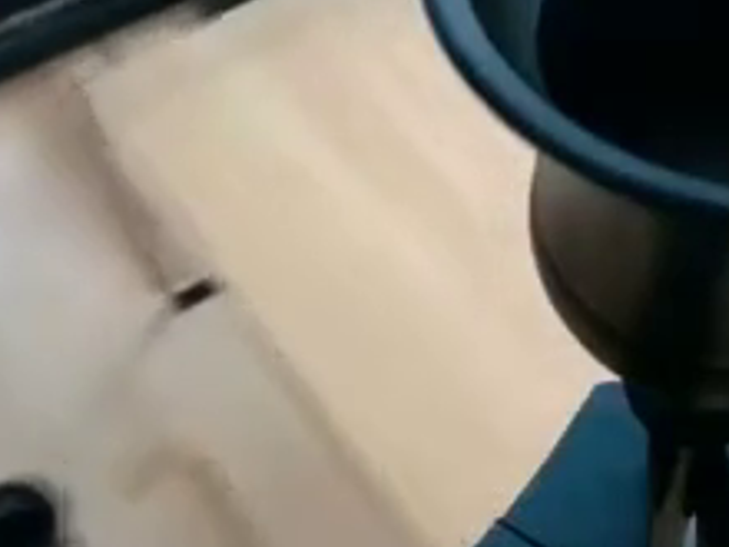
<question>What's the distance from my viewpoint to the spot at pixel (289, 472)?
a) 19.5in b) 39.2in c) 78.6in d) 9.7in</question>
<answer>a)</answer>
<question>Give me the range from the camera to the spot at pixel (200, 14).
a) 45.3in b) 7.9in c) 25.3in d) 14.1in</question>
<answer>c)</answer>
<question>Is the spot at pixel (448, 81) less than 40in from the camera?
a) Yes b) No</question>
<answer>a)</answer>
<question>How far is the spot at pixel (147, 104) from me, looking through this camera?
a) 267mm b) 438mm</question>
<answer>b)</answer>
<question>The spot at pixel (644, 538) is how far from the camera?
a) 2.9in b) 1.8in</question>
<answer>a)</answer>
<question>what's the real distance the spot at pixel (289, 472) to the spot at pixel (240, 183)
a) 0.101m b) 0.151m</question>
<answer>b)</answer>
